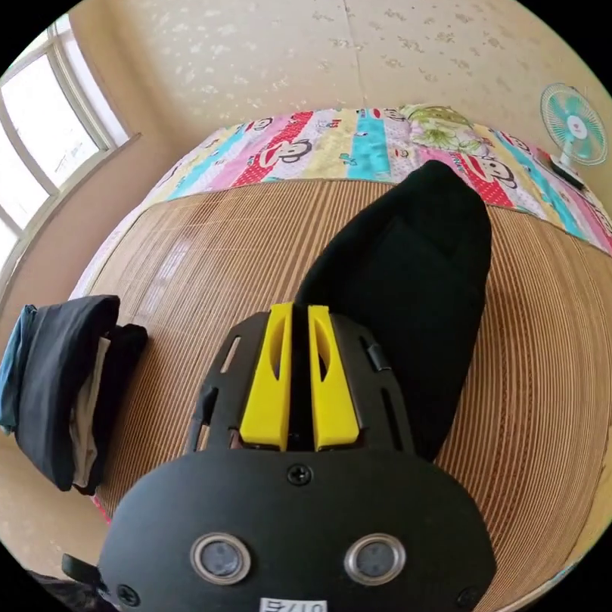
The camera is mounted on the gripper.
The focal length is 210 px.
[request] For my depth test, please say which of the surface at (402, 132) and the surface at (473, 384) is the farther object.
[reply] the surface at (402, 132)
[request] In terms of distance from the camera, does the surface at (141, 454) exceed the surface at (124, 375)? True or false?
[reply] false
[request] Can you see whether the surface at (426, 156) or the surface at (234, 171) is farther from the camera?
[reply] the surface at (234, 171)
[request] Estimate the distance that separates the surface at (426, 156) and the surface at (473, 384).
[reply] 61.1 centimetres
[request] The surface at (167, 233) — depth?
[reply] 48.4 centimetres
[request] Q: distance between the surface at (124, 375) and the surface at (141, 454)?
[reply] 13.9 centimetres
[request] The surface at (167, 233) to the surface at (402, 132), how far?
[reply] 85.8 centimetres
